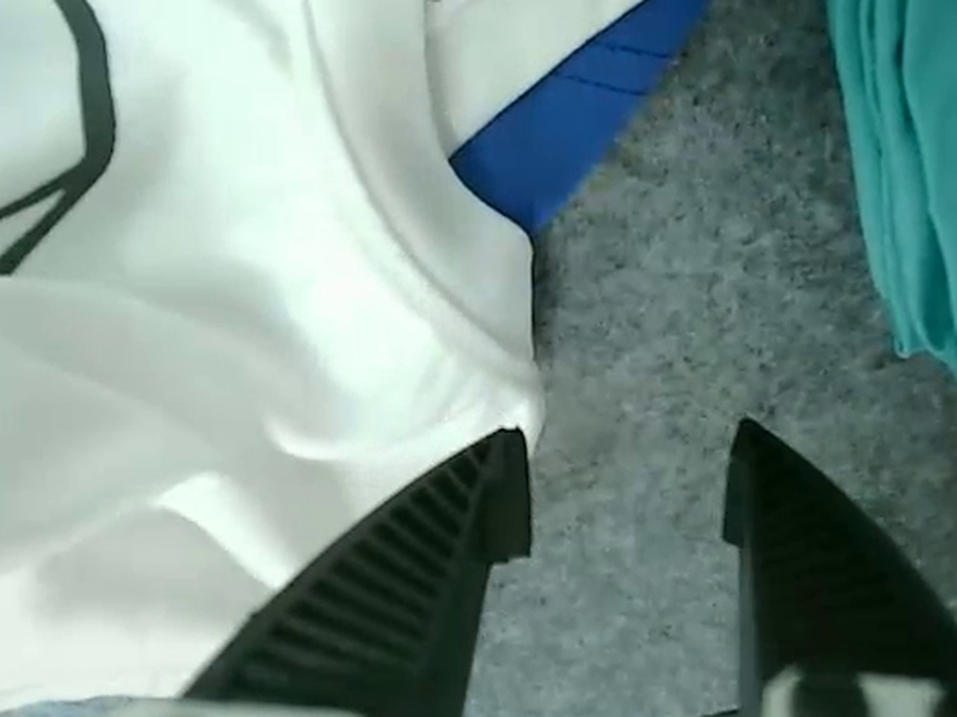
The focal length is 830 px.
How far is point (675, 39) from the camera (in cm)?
13.7
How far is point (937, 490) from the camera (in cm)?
21.1
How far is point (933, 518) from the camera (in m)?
0.217
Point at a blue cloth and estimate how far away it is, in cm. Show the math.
Position in the image: (531, 157)
Endpoints: (487, 200), (701, 16)
Span in pixels = √((701 − 487)² + (200 − 16)²) = 282 px
Real span ≈ 4.7 cm
Depth = focal length × real span ÷ span in pixels = 830 × 4.7 ÷ 282 = 13.8 cm
